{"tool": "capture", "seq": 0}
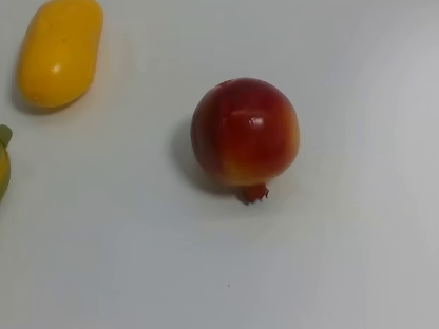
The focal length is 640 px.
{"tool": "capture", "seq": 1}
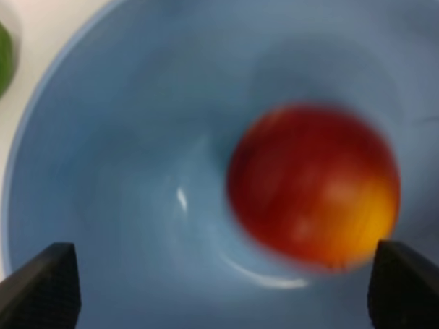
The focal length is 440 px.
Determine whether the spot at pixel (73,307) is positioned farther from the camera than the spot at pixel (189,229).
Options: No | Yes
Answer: No
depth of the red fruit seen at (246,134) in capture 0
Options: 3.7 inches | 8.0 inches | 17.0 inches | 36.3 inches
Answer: 17.0 inches
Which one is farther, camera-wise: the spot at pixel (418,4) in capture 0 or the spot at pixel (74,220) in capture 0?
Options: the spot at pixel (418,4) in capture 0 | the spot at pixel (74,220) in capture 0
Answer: the spot at pixel (418,4) in capture 0
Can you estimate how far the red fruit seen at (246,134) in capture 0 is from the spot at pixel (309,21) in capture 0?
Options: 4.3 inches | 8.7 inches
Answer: 8.7 inches
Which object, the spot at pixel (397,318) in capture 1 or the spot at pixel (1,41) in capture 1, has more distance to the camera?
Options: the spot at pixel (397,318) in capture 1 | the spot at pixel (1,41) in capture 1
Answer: the spot at pixel (1,41) in capture 1
